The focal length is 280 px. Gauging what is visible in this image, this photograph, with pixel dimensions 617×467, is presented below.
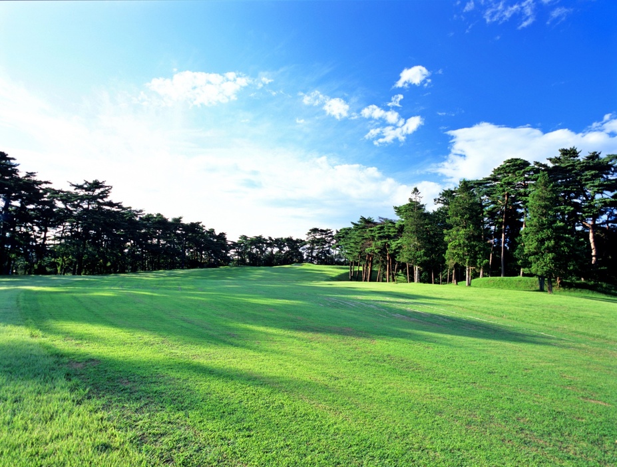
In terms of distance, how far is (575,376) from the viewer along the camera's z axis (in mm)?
5590

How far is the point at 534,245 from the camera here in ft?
85.2

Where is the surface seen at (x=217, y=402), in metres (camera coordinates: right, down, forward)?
(-1.17, 2.19, 3.65)

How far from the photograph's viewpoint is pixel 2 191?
31.9m

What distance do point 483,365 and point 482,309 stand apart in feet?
30.5

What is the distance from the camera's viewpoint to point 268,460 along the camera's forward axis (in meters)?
2.72

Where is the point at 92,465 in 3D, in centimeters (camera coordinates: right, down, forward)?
(-191, 204, 249)

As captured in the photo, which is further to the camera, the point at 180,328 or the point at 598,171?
the point at 598,171

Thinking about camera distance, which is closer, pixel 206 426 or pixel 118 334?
pixel 206 426

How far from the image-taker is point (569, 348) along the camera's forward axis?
8086 mm

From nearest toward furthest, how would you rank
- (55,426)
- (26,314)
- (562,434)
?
(55,426) → (562,434) → (26,314)

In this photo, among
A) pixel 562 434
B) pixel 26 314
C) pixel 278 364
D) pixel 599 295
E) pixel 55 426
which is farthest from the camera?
pixel 599 295

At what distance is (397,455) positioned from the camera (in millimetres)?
2896

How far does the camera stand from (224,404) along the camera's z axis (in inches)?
142

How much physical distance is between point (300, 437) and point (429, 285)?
27.9 m

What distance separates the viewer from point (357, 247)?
53.1 m

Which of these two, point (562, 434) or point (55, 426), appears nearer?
point (55, 426)

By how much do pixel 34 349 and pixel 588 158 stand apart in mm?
52892

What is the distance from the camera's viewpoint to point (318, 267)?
213ft

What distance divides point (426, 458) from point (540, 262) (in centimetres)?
3016

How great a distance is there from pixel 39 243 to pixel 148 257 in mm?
23429

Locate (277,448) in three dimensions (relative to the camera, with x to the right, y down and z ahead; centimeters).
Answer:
(-32, 220, 289)

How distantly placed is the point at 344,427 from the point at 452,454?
1.15 metres
